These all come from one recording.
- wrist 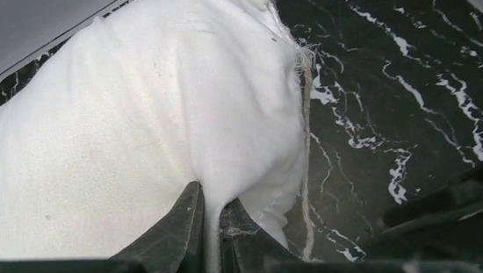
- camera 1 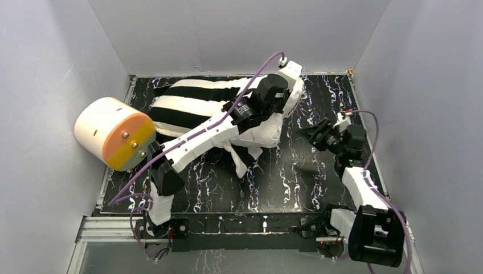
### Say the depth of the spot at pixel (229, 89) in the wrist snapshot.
approximately 149 mm

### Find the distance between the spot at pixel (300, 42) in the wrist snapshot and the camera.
approximately 511 mm

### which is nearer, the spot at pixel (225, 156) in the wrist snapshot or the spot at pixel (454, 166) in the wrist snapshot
the spot at pixel (225, 156) in the wrist snapshot

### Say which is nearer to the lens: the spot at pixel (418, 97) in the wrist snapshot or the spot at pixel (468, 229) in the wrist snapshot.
the spot at pixel (468, 229) in the wrist snapshot

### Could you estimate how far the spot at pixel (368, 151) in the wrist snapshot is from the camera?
approximately 456 mm

